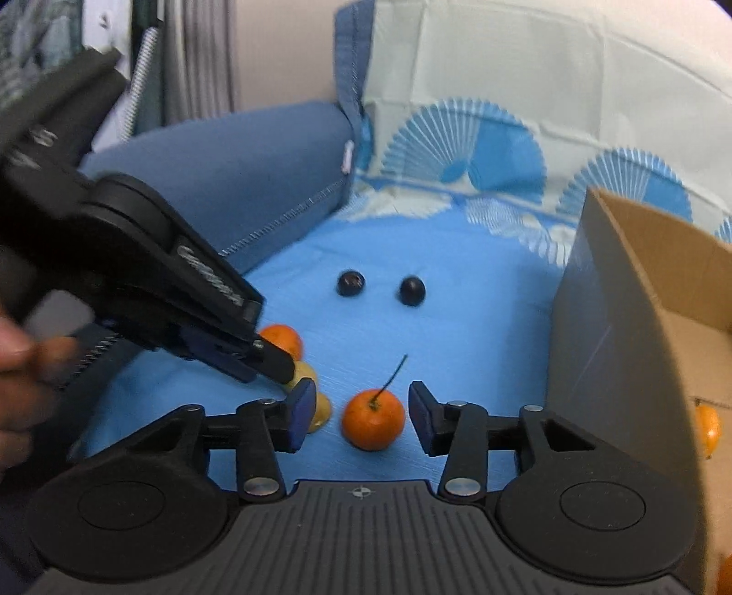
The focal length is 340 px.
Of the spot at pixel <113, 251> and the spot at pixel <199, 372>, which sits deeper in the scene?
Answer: The spot at pixel <199, 372>.
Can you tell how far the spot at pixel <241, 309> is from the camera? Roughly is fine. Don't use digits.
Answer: Thirteen centimetres.
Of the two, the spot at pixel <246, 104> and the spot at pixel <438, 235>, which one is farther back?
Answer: The spot at pixel <246, 104>.
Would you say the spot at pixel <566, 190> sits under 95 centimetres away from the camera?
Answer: Yes.
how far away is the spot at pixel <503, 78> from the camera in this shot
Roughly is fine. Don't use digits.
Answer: Forty-two centimetres.
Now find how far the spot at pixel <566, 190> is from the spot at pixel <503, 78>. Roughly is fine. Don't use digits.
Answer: Twenty centimetres.
